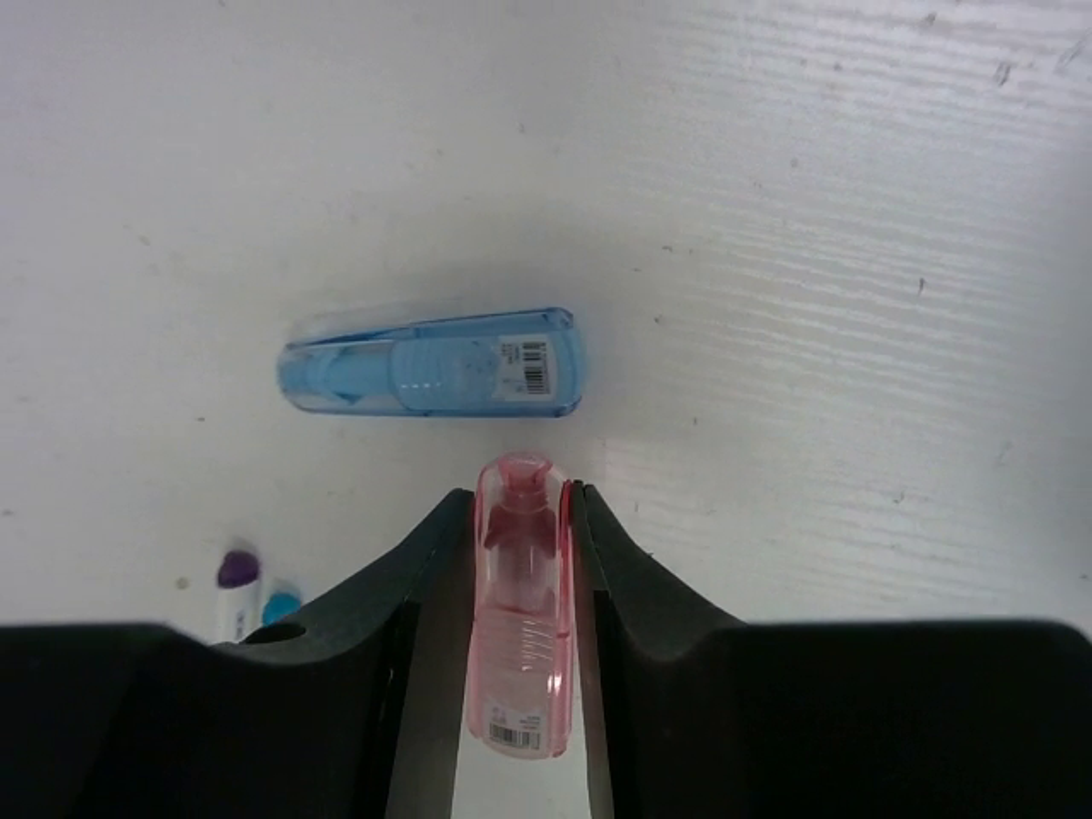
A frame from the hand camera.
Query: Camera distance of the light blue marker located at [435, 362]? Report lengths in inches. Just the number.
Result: 7
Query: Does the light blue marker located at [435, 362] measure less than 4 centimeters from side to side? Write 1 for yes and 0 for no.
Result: 1
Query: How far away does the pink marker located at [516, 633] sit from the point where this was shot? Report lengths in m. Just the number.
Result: 0.15
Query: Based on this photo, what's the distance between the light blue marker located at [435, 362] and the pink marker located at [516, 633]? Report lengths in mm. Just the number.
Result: 68
